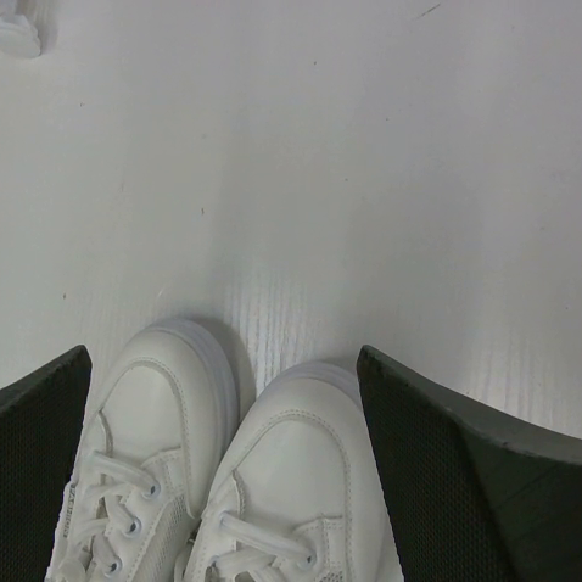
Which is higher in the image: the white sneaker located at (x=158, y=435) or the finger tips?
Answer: the finger tips
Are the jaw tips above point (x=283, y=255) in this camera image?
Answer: no
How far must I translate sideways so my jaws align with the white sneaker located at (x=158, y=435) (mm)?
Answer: 33 left
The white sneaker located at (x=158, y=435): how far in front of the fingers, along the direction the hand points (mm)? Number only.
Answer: 20
